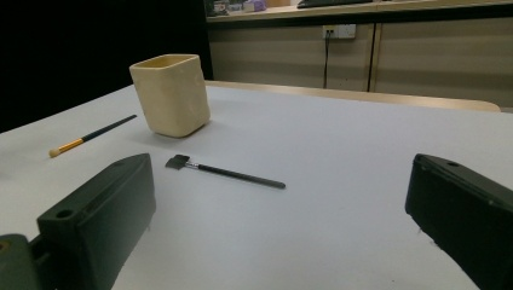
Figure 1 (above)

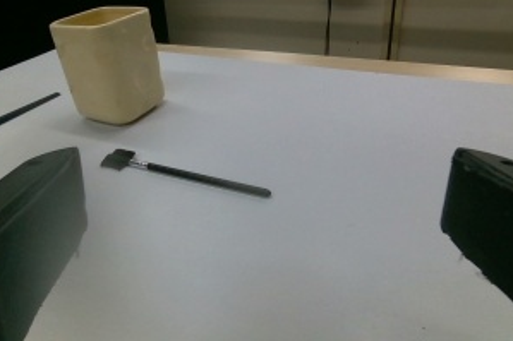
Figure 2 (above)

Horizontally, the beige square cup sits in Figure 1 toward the left.
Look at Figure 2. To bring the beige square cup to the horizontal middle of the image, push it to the right.
